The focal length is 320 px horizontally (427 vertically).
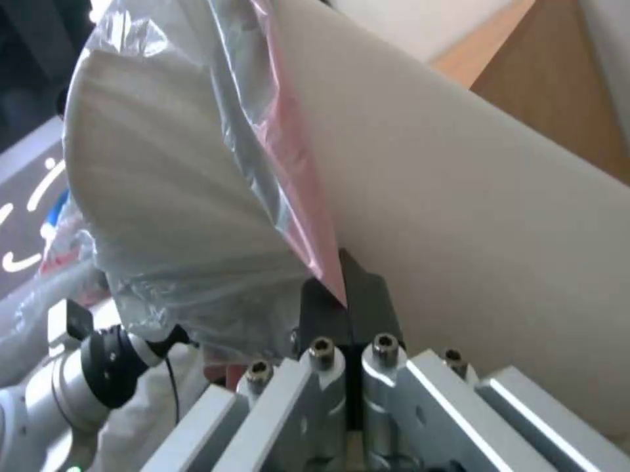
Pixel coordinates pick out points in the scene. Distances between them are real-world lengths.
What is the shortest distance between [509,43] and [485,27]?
151 millimetres

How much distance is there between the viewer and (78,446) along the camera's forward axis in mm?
334

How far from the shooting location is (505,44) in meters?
0.411

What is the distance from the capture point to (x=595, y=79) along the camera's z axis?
51.1cm

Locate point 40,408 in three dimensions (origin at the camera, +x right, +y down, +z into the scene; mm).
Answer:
(-293, 138, 335)

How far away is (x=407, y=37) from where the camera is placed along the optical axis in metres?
0.730

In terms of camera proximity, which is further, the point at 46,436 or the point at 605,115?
the point at 605,115

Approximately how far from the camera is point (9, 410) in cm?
34.4

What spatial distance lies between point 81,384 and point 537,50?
65.1cm

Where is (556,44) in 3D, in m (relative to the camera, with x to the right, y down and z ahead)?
(0.354, -0.212, 0.466)

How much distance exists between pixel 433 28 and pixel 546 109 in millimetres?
310

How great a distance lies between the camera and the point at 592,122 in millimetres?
504

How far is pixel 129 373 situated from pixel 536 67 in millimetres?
592

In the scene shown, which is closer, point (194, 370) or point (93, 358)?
point (93, 358)

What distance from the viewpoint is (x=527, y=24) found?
0.436 meters

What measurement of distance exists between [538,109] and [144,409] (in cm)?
74.1

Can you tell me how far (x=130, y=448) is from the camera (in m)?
0.580

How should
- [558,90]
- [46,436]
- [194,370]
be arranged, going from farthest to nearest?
[194,370]
[558,90]
[46,436]

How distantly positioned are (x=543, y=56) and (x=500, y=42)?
3.20 inches

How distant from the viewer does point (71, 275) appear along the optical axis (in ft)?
2.586

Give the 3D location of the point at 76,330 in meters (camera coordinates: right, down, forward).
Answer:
(-0.300, 0.089, 0.395)

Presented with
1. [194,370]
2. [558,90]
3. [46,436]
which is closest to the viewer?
[46,436]
